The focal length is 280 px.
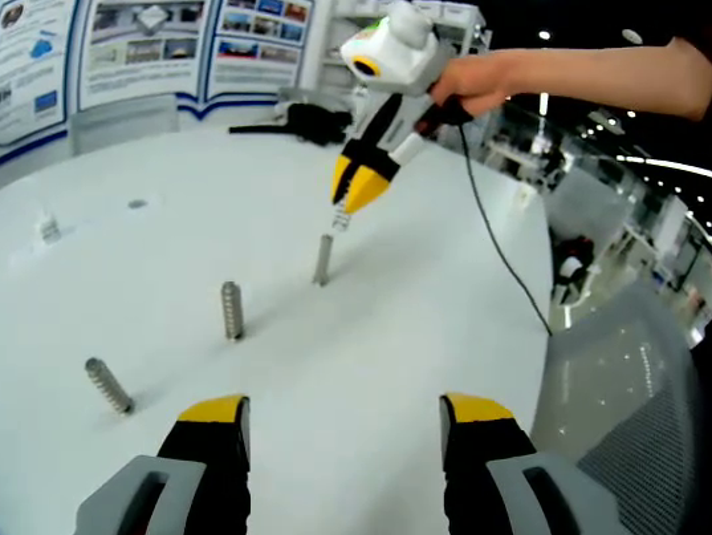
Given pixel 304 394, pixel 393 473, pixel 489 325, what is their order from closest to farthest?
1. pixel 393 473
2. pixel 304 394
3. pixel 489 325

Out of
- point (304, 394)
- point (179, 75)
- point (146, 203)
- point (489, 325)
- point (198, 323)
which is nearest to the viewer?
point (304, 394)

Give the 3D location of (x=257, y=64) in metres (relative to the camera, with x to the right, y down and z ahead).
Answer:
(-0.800, -1.716, 1.813)

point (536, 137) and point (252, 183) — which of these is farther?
point (536, 137)

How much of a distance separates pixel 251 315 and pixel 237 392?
0.081m

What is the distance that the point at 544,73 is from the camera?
0.185 meters

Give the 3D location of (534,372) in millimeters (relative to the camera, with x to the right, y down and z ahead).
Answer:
(207, 119, 259)

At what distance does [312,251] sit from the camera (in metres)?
0.352

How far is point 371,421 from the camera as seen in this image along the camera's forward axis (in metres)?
0.190

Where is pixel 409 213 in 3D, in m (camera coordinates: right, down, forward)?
(0.103, -0.105, 0.531)

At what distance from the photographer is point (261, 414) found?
0.572 ft

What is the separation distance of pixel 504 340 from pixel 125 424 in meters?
0.381

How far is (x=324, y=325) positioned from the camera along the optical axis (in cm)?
25.9

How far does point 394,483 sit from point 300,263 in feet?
0.827

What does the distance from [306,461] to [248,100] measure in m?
2.558

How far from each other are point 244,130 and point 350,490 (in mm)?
987

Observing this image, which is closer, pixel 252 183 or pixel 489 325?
pixel 489 325

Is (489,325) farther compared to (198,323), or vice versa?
(489,325)

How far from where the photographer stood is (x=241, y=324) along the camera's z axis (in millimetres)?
218

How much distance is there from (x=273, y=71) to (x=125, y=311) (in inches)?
100.65

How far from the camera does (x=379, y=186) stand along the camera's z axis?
245 mm

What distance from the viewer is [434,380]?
23.4cm

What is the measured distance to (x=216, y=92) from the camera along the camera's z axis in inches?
67.09
